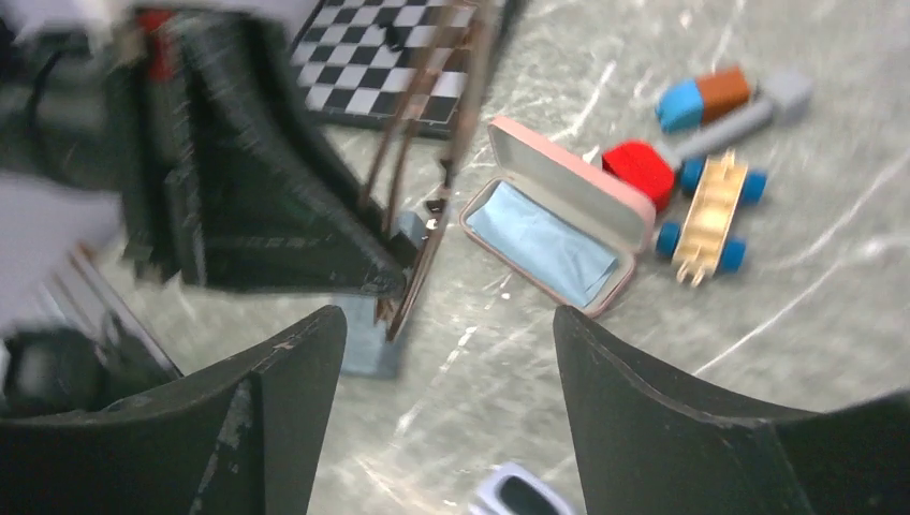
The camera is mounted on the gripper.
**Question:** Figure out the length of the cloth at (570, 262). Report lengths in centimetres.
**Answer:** 13.9 centimetres

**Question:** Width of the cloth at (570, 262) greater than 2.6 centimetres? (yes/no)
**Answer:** Yes

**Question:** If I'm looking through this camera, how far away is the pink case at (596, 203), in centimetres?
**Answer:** 37.1 centimetres

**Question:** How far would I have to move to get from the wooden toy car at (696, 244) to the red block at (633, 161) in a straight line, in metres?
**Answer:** 0.090 metres

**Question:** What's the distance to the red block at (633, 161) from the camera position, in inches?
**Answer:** 15.9 inches

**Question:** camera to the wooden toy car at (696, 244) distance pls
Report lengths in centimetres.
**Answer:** 36.7 centimetres

